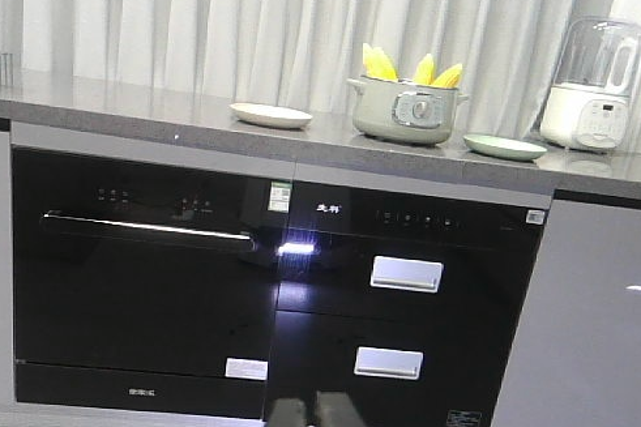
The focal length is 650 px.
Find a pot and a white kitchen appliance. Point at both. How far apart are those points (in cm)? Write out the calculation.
Pot: pixel (404, 111), depth ~ 157.7 cm
White kitchen appliance: pixel (586, 111), depth ~ 181.3 cm
Difference in the image plane ~ 54.4 cm
Depth difference = 181.3 - 157.7 = 23.6 cm
Straight-line distance = sqrt(difference in the image plane**2 + depth difference**2) = sqrt(54.4**2 + 23.6**2) = 59.3 cm
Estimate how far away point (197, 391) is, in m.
1.57
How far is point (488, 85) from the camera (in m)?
2.02
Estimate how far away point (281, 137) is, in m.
1.40
